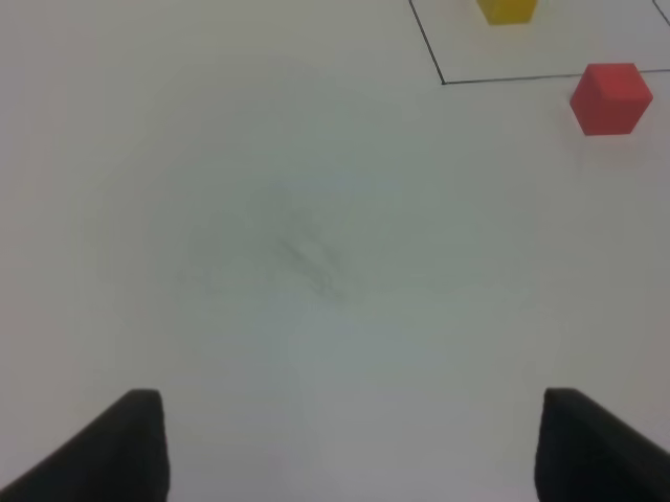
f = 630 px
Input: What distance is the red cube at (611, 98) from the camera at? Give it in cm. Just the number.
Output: 43.5
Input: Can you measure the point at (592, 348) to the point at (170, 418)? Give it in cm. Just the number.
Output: 31.2
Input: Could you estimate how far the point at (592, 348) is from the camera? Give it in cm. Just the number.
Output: 36.4
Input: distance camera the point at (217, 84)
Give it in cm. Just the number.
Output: 45.1
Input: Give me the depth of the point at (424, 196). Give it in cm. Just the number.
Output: 41.4
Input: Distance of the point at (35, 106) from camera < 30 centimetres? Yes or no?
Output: no
